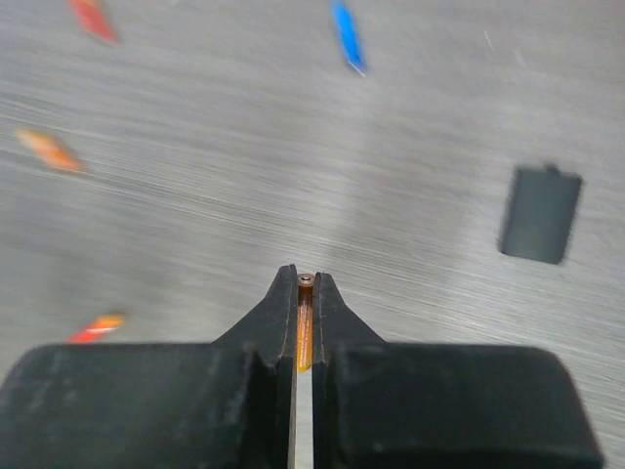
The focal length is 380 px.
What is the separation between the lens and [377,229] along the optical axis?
254 mm

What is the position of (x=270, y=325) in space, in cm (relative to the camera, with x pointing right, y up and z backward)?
(-1.0, -2.2, -9.1)

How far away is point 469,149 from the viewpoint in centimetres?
24.3

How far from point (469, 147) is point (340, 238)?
10.2 centimetres

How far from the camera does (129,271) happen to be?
0.29m

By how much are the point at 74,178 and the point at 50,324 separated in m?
0.12

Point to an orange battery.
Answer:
(304, 337)

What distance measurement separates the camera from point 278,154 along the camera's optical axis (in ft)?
0.87

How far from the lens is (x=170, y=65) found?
0.905 feet

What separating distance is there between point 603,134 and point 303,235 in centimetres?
19.6

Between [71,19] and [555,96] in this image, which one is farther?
[71,19]

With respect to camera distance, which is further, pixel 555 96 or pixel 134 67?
pixel 134 67

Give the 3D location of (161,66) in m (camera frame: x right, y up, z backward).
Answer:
(-0.111, 0.122, -0.277)

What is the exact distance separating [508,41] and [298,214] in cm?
17.2

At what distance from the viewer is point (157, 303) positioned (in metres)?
0.28

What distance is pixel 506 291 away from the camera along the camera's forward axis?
0.793ft

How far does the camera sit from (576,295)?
0.770ft
